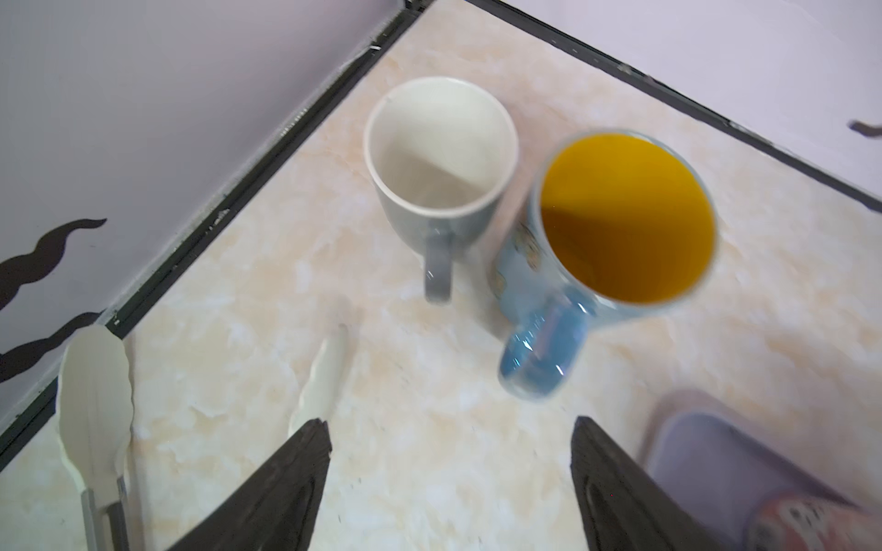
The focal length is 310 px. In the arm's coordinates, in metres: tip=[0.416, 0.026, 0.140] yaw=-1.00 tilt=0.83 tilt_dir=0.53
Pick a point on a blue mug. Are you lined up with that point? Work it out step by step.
Blue mug: at (552, 306)
Spot straight below the gripper: (437, 409)
Error right in the picture ≈ 0.049 m
Error up in the picture ≈ 0.045 m
Picture right, in the arm's axes = (cos(yaw), sin(yaw)) = (cos(-1.00), sin(-1.00)) = (0.540, -0.841)
Picture up, in the arm's axes = (-sin(yaw), cos(yaw)) = (0.841, 0.540)
Move = error right * picture right + error up * picture up = 0.049 * (0.540, -0.841) + 0.045 * (0.841, 0.540) = (0.064, -0.017) m
Goal = tip + move = (0.416, 0.026) + (0.064, -0.017) = (0.480, 0.009) m
Length of the move = sqrt(0.064^2 + (-0.017)^2) = 0.066 m
Lined up (within 0.02 m)? 0.066 >= 0.02, so no
